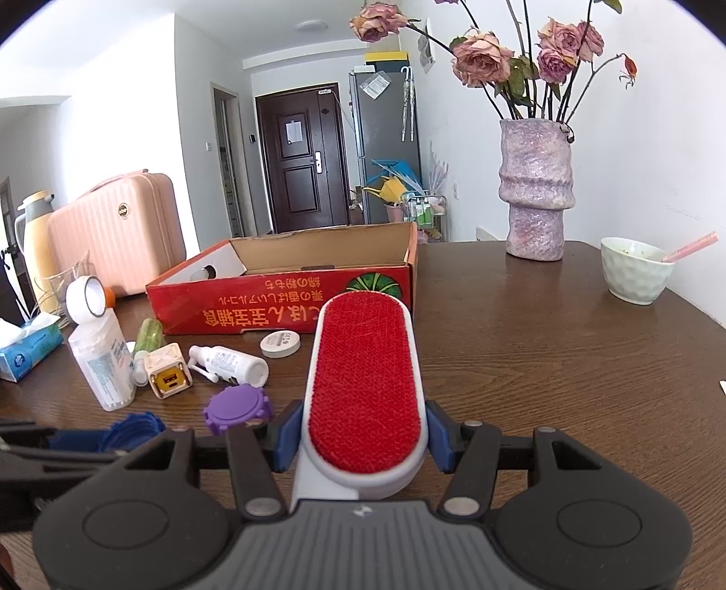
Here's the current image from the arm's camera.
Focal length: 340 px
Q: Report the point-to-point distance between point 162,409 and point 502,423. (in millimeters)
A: 279
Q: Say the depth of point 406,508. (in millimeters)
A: 55
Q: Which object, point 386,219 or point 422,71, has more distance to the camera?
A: point 386,219
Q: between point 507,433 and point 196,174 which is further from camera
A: point 196,174
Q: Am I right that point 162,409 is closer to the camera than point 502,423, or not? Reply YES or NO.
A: NO
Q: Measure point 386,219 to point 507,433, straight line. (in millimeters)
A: 2896
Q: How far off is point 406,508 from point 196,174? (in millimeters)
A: 3214
